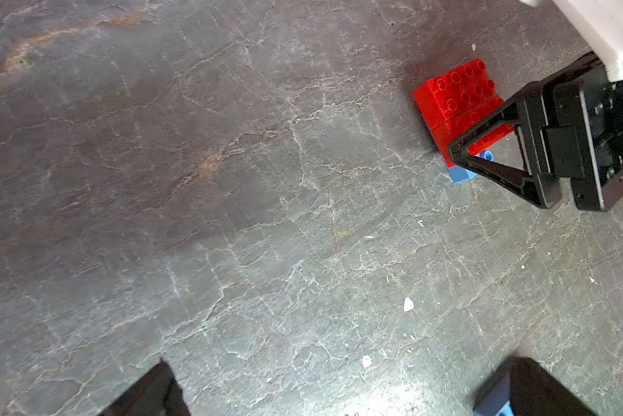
1. You're looking through the wrist camera. How would you move to aim straight at the blue lego brick seen at column 494, row 413, in centimetres? Number only. Positive means right and up.
(10.9, -16.2)
2. lateral offset of the red lego brick seen at column 460, row 88 from the gripper fingers, in centimetres? Number only. Use signs: + is right.
9.2
3. Along the gripper's forward direction, how far do the fingertips have left to the blue lego brick seen at column 494, row 413, in centimetres? Number only.
8.8
4. How far in front of the tool tip does the red lego brick seen at column 460, row 88 sit along the gripper's pointing direction, ignoring sideways offset, in centimetres? Number only.
21.0
5. wrist cam: the red lego brick seen at column 460, row 88 above or below the jaws' center line, how far
(in centimetres) Number only. Positive means up.
2.9
